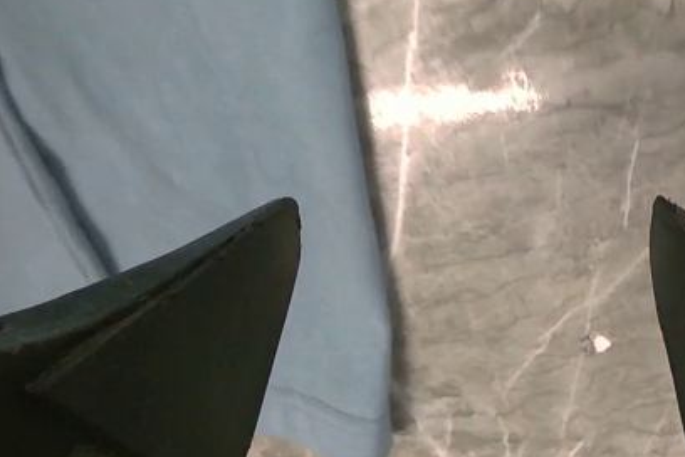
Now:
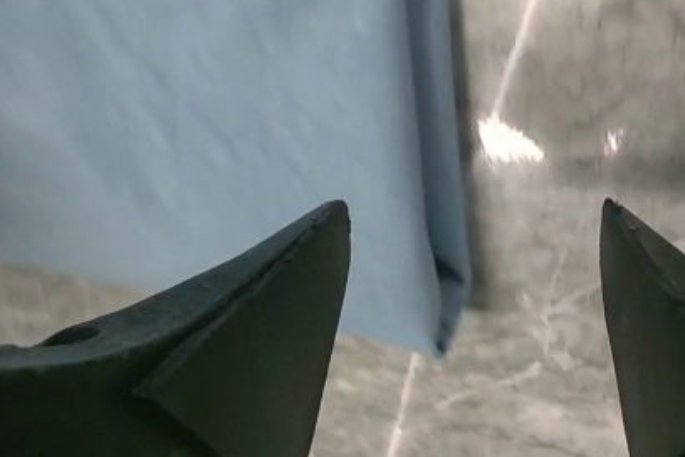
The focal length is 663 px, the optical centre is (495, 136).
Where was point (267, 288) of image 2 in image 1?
on the gripper
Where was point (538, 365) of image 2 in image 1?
[539, 15]
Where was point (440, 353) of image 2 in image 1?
moved
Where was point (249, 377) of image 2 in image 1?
on the gripper
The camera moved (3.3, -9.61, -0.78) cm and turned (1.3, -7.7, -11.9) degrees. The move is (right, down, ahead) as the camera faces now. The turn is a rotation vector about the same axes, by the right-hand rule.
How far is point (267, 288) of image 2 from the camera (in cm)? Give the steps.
Match in image 1: it moves with the camera, so can't triangulate
Depth ≈ 9.7 cm
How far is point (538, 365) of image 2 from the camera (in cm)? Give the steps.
Match in image 1: (539, 15)
Lens distortion: small
Without the rotation = (539, 15) rotated by (-1.3, 7.7, 11.9) degrees = (652, 49)
Shift in y = 49 - 365 = -316 px
Pixels from centre = 49 - 136 = -87 px
Depth = (focal length · move down - pixels from centre · move ahead) / shift = (663 · (-9.61) - (-87) · (-0.78)) / (-316) = (-6371.43 - 67.86) / (-316) = -6439.29 / (-316) = 20.4 cm
